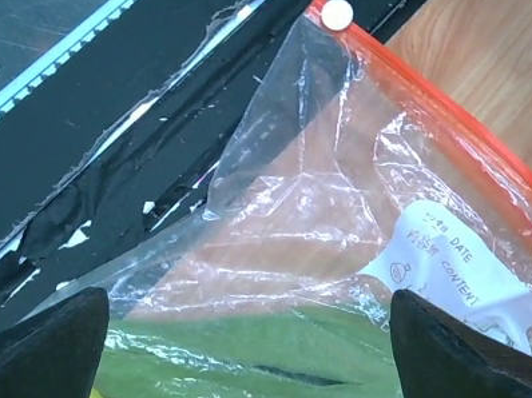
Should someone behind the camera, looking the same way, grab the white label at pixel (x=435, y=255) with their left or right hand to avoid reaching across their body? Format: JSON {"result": "right"}
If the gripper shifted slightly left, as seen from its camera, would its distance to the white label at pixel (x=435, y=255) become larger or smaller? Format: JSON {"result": "larger"}
